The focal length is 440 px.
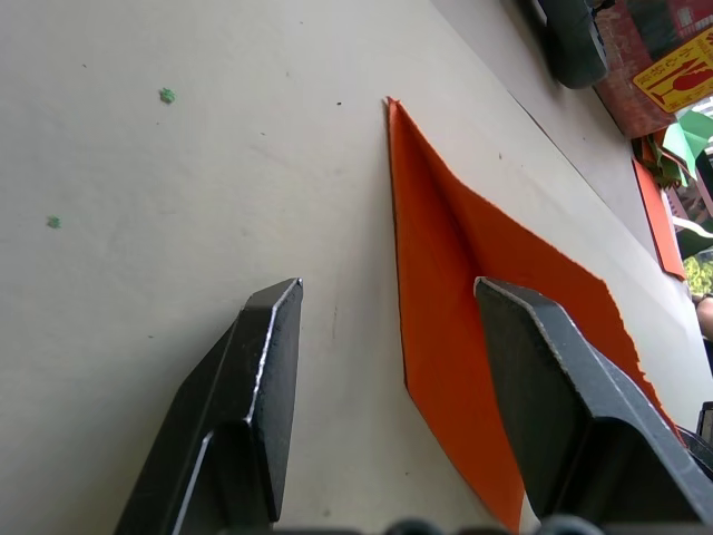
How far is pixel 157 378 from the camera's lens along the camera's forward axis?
84mm

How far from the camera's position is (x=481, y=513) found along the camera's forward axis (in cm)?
13.0

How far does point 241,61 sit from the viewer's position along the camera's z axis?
0.120 metres

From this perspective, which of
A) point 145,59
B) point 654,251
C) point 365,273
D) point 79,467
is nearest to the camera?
point 79,467

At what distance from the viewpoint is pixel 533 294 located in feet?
0.275

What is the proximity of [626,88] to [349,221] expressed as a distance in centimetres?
47.5

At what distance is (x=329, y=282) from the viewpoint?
4.72 inches

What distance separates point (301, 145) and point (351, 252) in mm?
34

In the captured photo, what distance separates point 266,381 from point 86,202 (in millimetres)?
52

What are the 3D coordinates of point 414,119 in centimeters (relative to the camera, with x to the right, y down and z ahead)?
(2.4, -5.8, 17.5)

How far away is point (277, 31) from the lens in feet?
0.437

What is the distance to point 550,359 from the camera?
0.067 m

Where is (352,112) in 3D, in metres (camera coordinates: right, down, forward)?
(-0.001, -0.052, 0.150)

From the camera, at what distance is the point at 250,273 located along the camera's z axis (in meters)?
0.104

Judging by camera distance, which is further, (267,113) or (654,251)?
(654,251)

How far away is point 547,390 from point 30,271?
89mm

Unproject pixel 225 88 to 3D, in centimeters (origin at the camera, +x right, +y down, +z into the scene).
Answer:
(-3.4, -4.6, 11.4)

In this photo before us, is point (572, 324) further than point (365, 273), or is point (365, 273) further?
point (365, 273)

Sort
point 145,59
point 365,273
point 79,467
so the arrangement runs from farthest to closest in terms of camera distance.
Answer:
point 365,273, point 145,59, point 79,467

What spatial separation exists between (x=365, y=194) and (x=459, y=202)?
0.099ft

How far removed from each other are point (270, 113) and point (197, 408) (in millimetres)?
87

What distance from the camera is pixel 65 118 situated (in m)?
0.085

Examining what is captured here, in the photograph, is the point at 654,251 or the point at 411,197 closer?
the point at 411,197
